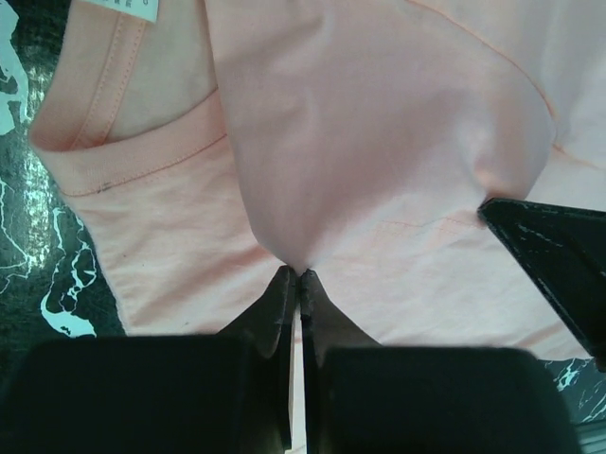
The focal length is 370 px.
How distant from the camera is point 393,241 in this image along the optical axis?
0.256 m

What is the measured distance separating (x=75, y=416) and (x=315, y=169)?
150 mm

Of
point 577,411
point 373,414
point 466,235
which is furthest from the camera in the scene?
point 577,411

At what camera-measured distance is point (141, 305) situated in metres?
0.204

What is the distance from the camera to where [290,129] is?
6.75 inches

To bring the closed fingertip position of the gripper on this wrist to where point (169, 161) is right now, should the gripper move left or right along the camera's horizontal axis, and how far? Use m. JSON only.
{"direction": "left", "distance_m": 0.065}

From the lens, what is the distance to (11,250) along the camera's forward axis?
177 millimetres

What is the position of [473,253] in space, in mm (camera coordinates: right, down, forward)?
(135, 18, 293)

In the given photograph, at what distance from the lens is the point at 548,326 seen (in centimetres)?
38.3

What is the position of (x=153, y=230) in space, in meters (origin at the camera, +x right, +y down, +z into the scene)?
(-0.079, 0.000, 0.194)

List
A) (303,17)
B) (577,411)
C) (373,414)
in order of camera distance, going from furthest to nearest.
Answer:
(577,411), (303,17), (373,414)

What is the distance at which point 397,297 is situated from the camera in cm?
28.4

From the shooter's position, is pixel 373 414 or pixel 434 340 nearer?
pixel 373 414

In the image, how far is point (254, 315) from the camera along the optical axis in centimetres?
9.4

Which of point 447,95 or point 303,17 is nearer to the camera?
point 303,17

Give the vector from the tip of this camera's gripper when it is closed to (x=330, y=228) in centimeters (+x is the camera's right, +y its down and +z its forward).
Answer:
(1.4, -2.0, 1.6)

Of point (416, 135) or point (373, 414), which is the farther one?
point (416, 135)

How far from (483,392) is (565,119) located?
30.4 centimetres

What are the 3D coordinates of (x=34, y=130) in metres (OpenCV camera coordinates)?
(-0.114, -0.042, 0.154)

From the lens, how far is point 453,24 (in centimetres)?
19.6

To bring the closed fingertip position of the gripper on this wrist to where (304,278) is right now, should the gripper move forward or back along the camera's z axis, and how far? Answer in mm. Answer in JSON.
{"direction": "back", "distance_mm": 19}

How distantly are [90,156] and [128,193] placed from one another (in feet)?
0.078

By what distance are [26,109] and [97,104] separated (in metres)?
0.027

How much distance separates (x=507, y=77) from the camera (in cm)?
21.6

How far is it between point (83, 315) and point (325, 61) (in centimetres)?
18.6

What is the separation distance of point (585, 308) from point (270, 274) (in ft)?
0.535

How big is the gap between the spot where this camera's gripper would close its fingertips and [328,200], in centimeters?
4.0
